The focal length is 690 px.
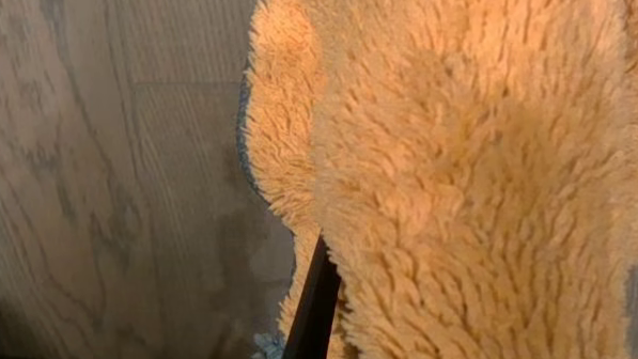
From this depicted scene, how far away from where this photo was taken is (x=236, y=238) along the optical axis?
0.507m

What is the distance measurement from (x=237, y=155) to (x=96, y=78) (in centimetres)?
10.5

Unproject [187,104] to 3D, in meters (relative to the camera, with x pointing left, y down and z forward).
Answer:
(0.087, -0.049, 0.475)

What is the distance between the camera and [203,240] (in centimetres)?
51.0

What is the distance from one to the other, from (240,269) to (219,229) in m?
0.035

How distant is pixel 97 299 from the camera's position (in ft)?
1.760

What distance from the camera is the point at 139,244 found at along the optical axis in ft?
1.694

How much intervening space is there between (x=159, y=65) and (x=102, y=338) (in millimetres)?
226

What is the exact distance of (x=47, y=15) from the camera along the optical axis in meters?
0.463

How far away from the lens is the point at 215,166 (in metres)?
0.489

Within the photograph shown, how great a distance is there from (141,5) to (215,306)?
0.222 metres

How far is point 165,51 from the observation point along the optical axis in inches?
18.27

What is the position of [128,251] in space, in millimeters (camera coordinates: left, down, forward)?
(140, 55, 519)

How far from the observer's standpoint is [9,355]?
0.565 metres

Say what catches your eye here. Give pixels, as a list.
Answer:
- cloth (495, 159)
